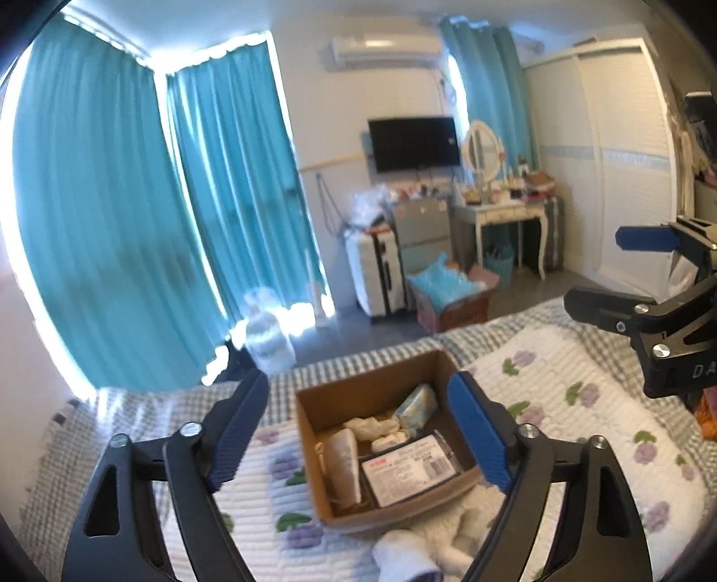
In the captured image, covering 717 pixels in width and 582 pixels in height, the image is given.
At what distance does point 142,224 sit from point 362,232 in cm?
137.5

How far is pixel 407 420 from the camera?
358 millimetres

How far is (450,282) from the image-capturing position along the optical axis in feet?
4.96

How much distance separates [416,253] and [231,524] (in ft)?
5.81

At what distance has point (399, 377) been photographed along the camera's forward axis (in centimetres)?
38.5

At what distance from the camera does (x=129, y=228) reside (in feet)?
3.42

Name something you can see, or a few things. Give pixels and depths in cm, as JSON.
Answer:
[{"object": "blue-green tissue pack", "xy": [418, 404], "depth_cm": 37.4}, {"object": "labelled flat package", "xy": [410, 470], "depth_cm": 28.5}, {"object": "floral quilt", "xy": [560, 372], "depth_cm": 37.3}]

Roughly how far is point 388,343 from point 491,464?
1.71 meters

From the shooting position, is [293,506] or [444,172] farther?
[444,172]

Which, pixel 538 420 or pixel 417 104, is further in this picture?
pixel 417 104

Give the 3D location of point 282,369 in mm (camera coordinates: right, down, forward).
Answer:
(-453, 413, 1625)

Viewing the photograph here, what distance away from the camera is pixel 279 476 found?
13.58 inches

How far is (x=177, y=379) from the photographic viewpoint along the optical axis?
1259 millimetres

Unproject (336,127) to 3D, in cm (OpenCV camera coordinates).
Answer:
(-14.0, -127.2, 173.4)

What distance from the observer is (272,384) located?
1.713 feet

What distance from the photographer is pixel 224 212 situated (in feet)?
6.20

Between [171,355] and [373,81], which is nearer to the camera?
[171,355]

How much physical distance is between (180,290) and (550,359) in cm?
184.5
